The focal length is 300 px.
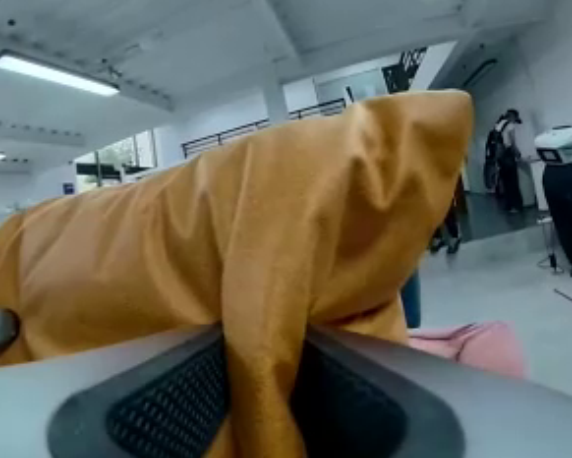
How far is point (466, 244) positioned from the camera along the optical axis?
316.4 cm

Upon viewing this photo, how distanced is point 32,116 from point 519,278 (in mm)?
5916

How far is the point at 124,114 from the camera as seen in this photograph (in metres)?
3.703

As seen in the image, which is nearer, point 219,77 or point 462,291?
point 462,291

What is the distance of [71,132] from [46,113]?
3.105 feet

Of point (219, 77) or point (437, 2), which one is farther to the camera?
point (219, 77)

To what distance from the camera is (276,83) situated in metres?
3.296

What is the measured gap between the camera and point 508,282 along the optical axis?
2.551 meters

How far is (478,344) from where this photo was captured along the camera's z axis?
54.8cm

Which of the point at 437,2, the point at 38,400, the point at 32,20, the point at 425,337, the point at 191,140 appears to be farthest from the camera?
the point at 191,140

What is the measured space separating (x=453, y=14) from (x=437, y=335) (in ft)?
12.408

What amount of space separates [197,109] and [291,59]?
1480 millimetres

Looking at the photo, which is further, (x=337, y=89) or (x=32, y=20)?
(x=337, y=89)

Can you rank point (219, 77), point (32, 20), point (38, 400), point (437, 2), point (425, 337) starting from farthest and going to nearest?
point (219, 77)
point (437, 2)
point (32, 20)
point (425, 337)
point (38, 400)

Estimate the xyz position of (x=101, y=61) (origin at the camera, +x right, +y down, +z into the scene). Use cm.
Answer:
(-184.4, -161.3, 231.2)

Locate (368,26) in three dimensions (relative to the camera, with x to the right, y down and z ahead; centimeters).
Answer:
(97.6, -222.9, 279.6)

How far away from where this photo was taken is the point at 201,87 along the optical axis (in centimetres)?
350.3

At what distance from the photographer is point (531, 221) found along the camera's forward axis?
10.697ft

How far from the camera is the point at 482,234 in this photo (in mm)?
3287

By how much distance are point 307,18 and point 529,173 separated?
13.232 ft

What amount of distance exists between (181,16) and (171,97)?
5.675 feet

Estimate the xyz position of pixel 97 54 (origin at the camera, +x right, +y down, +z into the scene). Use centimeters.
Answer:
(-179.0, -160.5, 215.8)

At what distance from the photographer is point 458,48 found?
10.508ft
